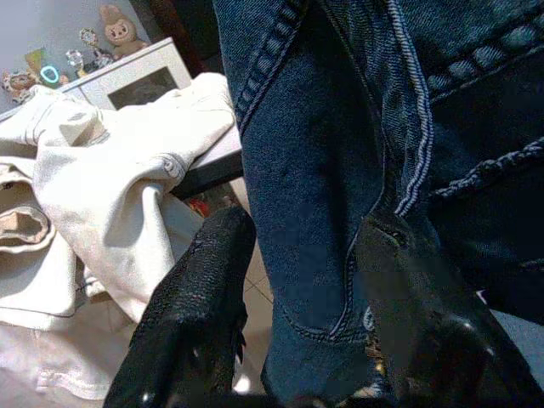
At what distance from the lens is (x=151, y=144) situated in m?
0.31

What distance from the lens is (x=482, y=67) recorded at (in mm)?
126

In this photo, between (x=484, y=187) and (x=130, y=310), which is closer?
(x=484, y=187)

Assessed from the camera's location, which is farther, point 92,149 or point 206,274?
point 92,149

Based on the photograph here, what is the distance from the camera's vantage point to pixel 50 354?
0.36 metres

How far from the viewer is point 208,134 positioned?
1.140 ft

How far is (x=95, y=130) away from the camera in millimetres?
338

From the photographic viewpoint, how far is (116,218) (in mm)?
245

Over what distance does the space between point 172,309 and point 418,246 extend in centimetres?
5.2

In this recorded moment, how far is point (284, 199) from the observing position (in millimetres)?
155

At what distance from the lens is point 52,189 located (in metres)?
0.26

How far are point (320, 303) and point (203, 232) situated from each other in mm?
102

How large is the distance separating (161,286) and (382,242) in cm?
5.8

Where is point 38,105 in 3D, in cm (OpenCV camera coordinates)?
(-23.2, -9.7, 33.8)

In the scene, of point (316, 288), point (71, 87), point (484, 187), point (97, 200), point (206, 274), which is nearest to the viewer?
point (206, 274)

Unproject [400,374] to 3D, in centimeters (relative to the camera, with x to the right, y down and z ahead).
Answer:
(2.6, 3.5, 7.1)

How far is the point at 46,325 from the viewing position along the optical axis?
27.3 cm

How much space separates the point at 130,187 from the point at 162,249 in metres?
0.05

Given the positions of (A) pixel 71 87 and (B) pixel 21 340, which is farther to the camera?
(A) pixel 71 87

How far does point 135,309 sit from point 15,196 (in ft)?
0.47

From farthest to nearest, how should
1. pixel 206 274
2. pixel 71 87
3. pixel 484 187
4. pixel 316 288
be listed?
pixel 71 87
pixel 316 288
pixel 484 187
pixel 206 274

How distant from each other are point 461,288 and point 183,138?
0.976 ft

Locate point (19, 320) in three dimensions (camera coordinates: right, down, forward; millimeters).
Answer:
(-199, 91, 269)
